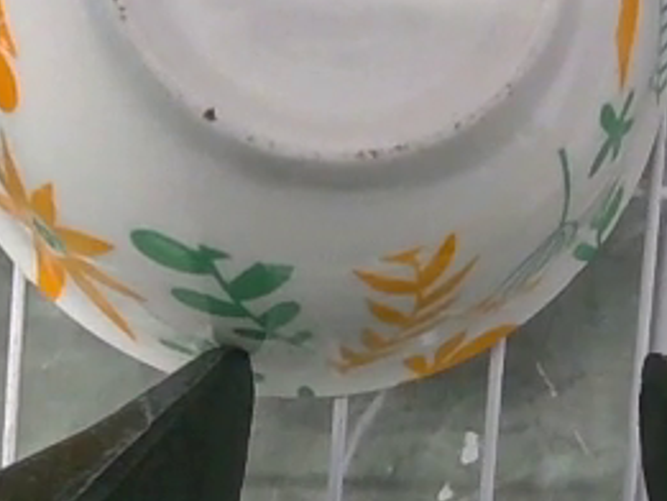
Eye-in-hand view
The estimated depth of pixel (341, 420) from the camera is 21.0 cm.
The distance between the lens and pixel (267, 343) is 13.7 cm.
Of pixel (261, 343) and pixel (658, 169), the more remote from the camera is pixel (658, 169).
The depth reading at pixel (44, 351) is 20.9 cm.
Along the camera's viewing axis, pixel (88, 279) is 13.7 cm out.
